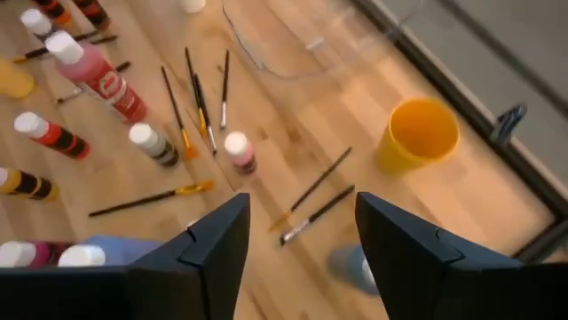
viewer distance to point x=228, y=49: 19.7 in.
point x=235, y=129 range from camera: 17.8 in.
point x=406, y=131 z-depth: 15.6 in.
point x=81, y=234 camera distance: 15.9 in.
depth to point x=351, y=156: 17.1 in.
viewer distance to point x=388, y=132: 13.2 in.
